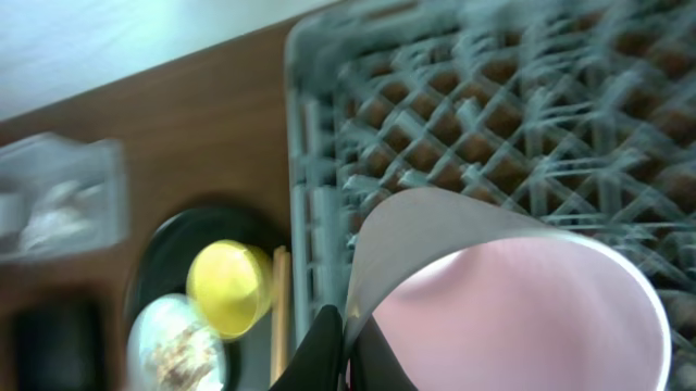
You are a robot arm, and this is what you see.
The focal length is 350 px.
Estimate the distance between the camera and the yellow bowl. Approximately 49.5 cm.
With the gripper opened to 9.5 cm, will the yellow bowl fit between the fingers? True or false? false
